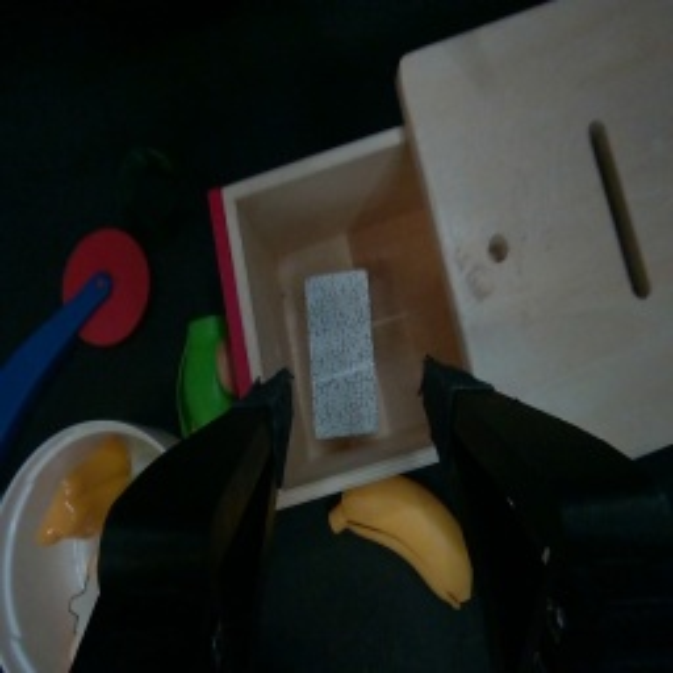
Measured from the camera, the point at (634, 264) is 17.1 cm away.
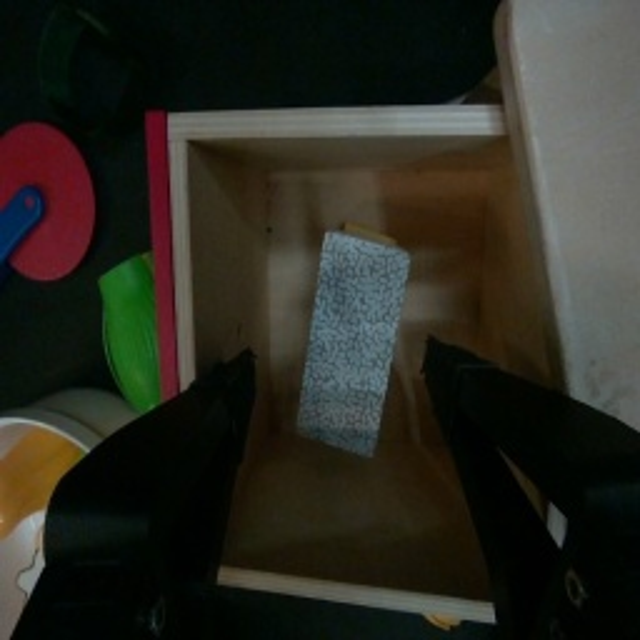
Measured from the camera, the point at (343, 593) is 12.4 cm away.
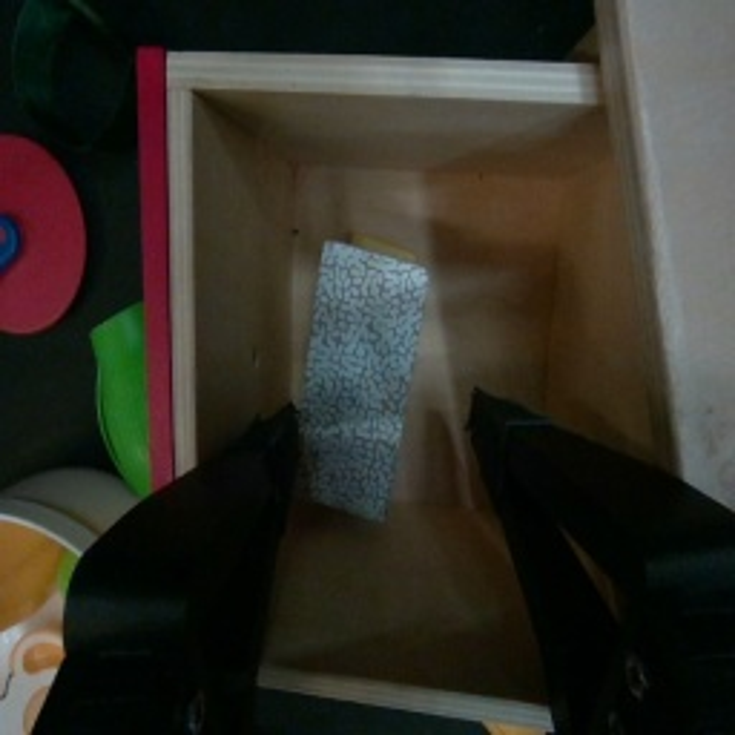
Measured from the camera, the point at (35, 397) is 18.9 cm away.
